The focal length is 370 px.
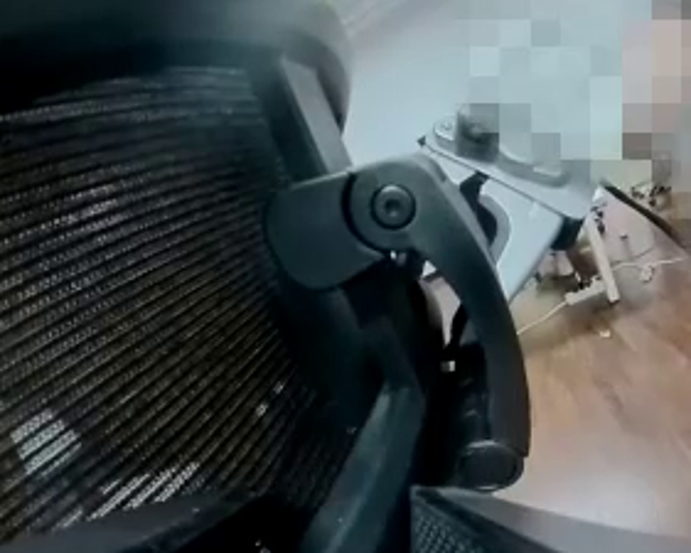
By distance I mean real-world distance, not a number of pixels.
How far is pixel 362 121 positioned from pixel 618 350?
8.647ft

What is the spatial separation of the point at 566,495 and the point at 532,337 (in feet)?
3.278

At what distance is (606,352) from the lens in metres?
1.369

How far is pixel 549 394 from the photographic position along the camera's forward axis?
1.361 meters

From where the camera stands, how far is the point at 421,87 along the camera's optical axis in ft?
9.731

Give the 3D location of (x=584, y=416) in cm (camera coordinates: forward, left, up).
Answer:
(115.4, -87.2, -49.8)

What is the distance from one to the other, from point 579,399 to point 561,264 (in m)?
1.306

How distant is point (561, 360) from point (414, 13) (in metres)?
2.818

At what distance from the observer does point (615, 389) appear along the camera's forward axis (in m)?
1.165

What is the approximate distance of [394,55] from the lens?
2877 millimetres

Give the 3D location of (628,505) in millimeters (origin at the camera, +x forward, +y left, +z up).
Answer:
(767, -792, -620)

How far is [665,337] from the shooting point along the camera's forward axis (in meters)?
1.212

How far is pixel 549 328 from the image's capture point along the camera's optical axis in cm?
178.6

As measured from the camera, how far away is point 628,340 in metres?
1.346

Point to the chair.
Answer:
(79, 323)
